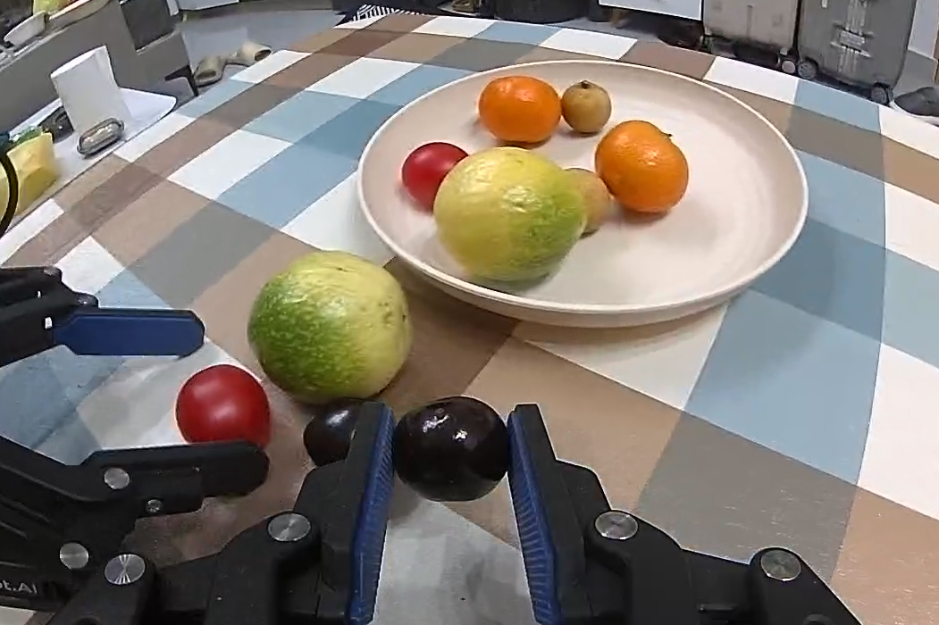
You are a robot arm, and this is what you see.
- quick one: in the image, would the green melon go down or up to get to the dark plum?
= down
- I need the cream plate near [752, 173] at the red tomato near [223, 405]. Do I move it left or right in the picture?
= left
- Relative to the cream plate near [752, 173], is the dark plum up or down in the image?
= down
- Is the green melon less wide than 10 cm?
= yes
- Does the red tomato near [223, 405] have to move farther from or closer to the camera to get to the cream plate near [752, 173]?
= farther
- Toward the cream plate near [752, 173]: must the dark plum shift left or right in the frame?
= right
- To reach where the cream plate near [752, 173] sits, must the green melon move closer to the camera or farther from the camera?
= farther
